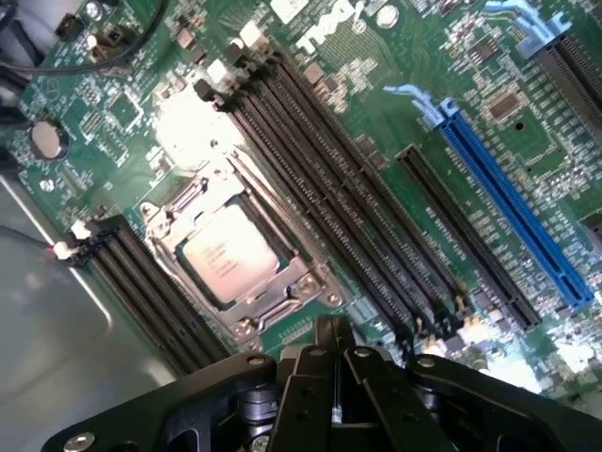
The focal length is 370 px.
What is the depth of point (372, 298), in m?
0.17
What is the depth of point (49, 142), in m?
0.20
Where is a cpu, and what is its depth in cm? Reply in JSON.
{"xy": [224, 255], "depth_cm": 18.5}
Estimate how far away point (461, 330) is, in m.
0.15
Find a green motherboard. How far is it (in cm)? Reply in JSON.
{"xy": [122, 112], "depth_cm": 19.0}
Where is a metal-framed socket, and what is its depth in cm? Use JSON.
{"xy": [283, 302], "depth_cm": 18.4}
